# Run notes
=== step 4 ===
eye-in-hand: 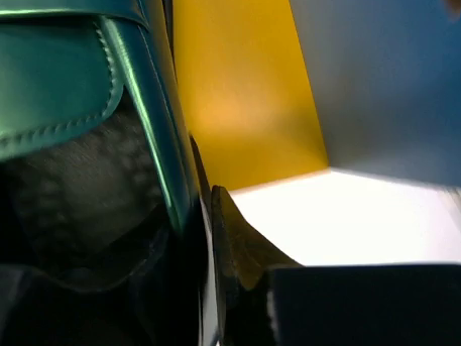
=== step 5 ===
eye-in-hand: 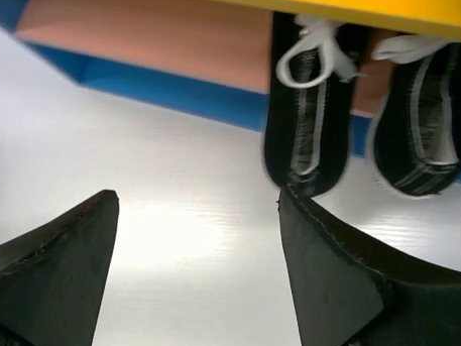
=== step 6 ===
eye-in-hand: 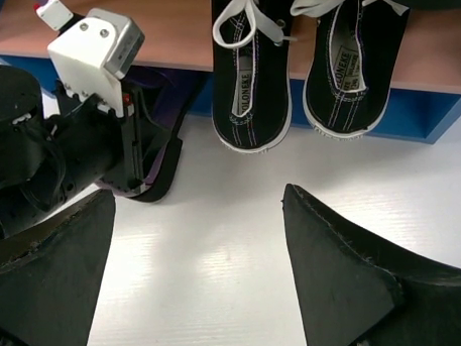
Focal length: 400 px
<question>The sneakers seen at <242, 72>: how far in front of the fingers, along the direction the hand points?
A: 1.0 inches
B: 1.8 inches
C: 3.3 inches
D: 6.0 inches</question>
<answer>D: 6.0 inches</answer>
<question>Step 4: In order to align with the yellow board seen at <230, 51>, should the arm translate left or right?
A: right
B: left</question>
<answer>A: right</answer>
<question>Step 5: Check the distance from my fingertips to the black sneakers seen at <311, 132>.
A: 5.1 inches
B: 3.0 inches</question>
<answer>A: 5.1 inches</answer>
